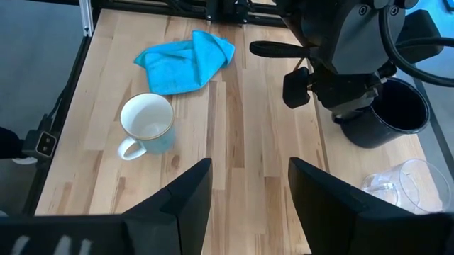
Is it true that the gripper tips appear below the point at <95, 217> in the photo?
No.
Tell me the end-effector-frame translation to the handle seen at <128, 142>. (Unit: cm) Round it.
left by 20, down by 11, forward by 28
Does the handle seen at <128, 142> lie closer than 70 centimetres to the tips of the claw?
Yes.
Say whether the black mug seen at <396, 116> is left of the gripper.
No.
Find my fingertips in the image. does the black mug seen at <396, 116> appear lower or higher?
Higher.
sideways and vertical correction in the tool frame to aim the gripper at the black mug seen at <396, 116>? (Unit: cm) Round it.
right by 28, down by 7
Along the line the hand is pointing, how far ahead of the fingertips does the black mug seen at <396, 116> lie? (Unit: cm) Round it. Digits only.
28
